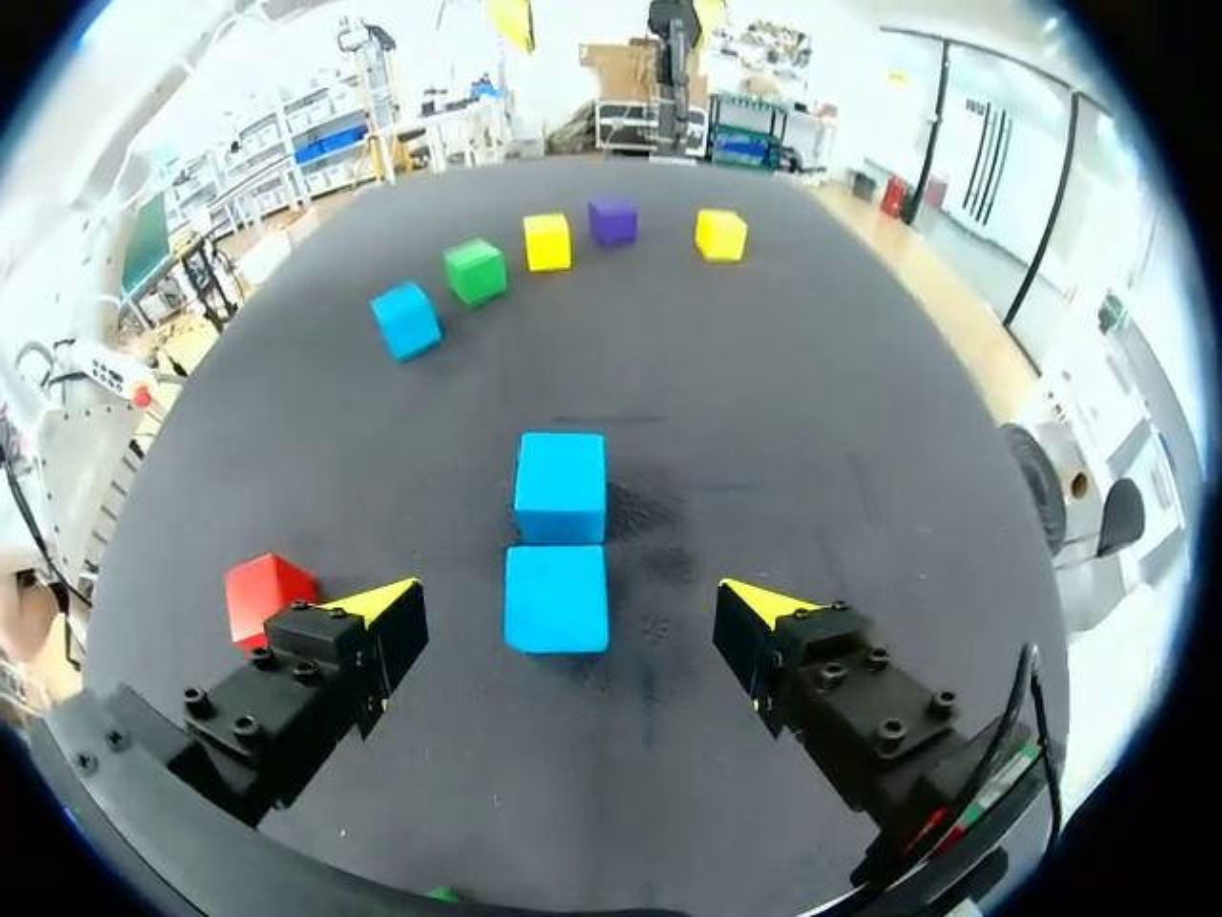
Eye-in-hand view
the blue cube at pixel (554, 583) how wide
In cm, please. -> It's about 3cm across.
